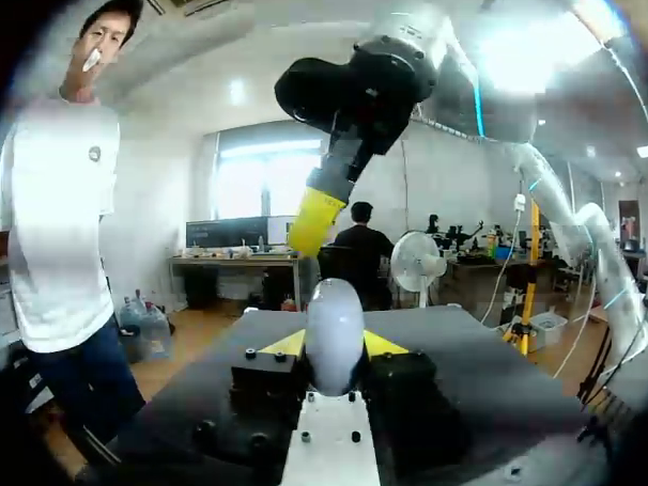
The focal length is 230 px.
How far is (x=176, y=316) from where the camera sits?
2.30 m

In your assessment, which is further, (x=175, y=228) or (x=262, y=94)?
(x=175, y=228)

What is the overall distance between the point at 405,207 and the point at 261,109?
227.6cm

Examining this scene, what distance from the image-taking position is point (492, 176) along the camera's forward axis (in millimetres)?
2558

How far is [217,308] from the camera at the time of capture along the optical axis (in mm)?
2738

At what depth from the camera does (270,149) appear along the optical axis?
2.93 metres

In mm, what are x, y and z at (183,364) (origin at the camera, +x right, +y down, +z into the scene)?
(-1133, 958, 1341)

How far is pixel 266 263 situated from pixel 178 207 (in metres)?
1.63

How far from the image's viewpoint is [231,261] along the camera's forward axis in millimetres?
2155

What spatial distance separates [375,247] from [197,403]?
5.694ft

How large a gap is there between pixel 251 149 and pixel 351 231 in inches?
82.56

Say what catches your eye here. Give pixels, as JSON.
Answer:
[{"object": "pale earbud case", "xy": [335, 323]}]

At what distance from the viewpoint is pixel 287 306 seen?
2.15 meters

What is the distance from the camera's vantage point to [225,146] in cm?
297.5

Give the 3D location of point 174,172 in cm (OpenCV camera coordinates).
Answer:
(-200.6, -95.0, 243.3)

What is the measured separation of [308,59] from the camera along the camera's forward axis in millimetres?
142

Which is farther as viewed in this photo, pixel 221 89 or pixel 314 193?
pixel 221 89

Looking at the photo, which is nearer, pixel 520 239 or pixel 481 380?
pixel 481 380
